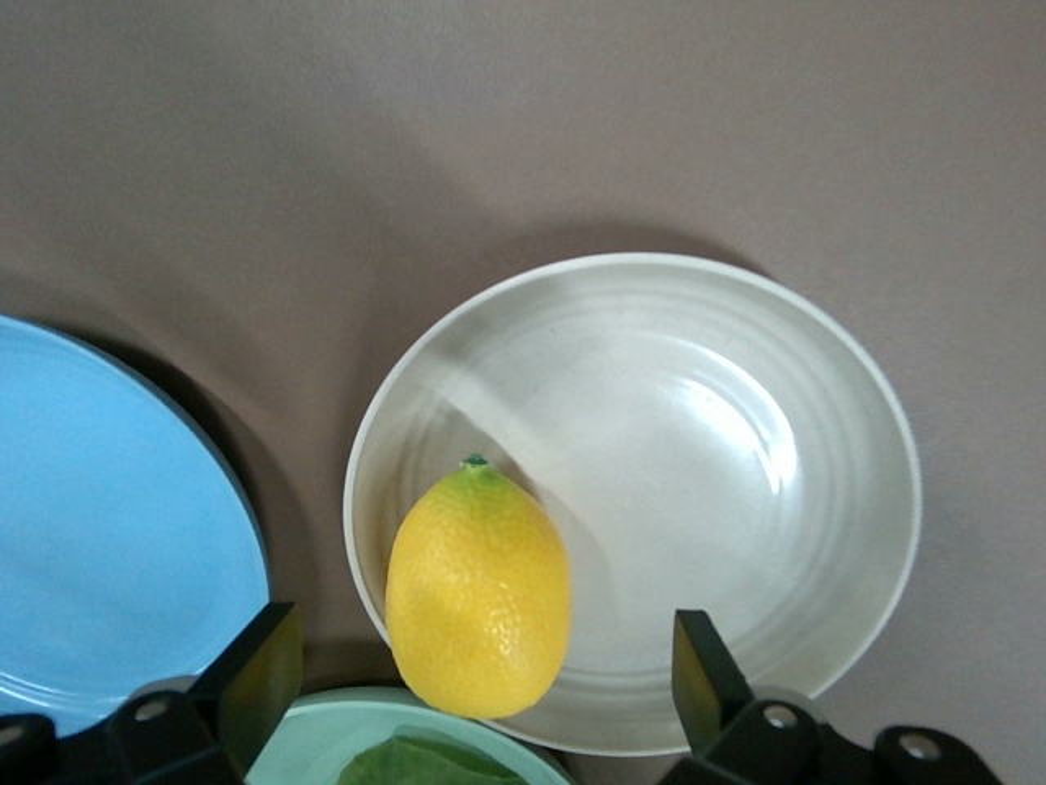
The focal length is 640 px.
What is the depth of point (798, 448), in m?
0.229
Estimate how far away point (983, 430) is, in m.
0.227
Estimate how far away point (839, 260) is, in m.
0.211
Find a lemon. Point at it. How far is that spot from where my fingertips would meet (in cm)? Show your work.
Where the fingertips would meet: pixel (488, 639), depth ≈ 16.4 cm
Lemon: pixel (478, 591), depth ≈ 19.1 cm
Ahead = object depth − fingertip depth = 19.1 − 16.4 = 2.7 cm
Right of the fingertips ≈ -0.5 cm
Down from the fingertips ≈ -0.4 cm
Distance = √(ahead² + right² + down²) = √(2.7² + (-0.5)² + (-0.4)²) = 2.8 cm
